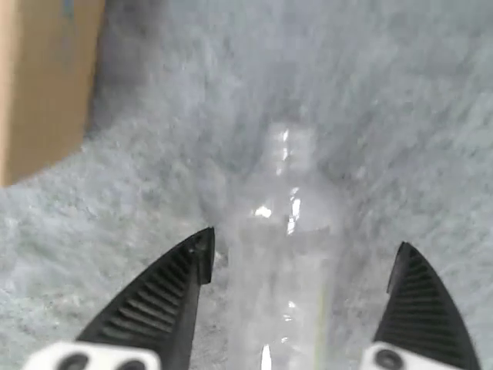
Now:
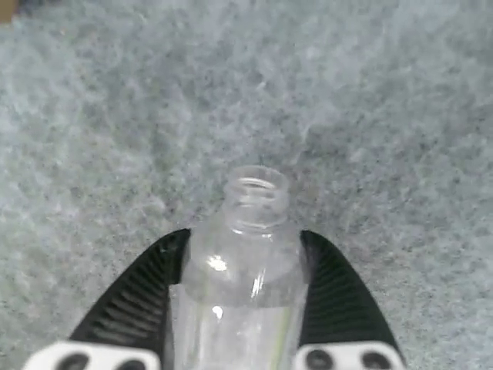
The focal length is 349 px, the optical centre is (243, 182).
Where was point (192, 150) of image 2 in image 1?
[233, 204]
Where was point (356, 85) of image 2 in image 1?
[345, 120]
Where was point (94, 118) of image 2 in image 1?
[152, 201]
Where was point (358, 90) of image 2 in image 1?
[348, 124]
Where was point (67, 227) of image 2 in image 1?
hidden
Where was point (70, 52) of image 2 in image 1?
[126, 157]
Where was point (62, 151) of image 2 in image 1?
[131, 233]
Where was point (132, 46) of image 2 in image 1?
[171, 140]
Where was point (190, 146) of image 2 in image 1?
[230, 201]
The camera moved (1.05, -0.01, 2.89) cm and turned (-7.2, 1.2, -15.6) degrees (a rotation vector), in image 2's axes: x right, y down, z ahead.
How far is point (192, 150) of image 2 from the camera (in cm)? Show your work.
Match in image 1: (233, 204)
Lens distortion: small
With the camera's turn undone = (233, 204) rotated by (7.2, -1.2, 15.6) degrees = (226, 156)
Parallax in x = 226 - 192 = 34 px
Pixels from centre = 226 - 243 = -17 px
Depth = (focal length · move right - pixels from centre · move ahead) / parallax = (349 · 1.05 - (-17) · 2.89) / 34 = (366.45 - (-49.13)) / 34 = 415.58 / 34 = 12.2 cm
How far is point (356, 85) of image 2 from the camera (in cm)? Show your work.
Match in image 1: (345, 120)
Lens distortion: small
With the camera's turn undone = (345, 120) rotated by (7.2, -1.2, 15.6) degrees = (359, 104)
Parallax in y = 104 - 85 = 19 px
Pixels from centre = 104 - 182 = -78 px
Depth = (focal length · move down - pixels from centre · move ahead) / parallax = (349 · (-0.01) - (-78) · 2.89) / 19 = (-3.49 - (-225.42)) / 19 = 221.93 / 19 = 11.7 cm
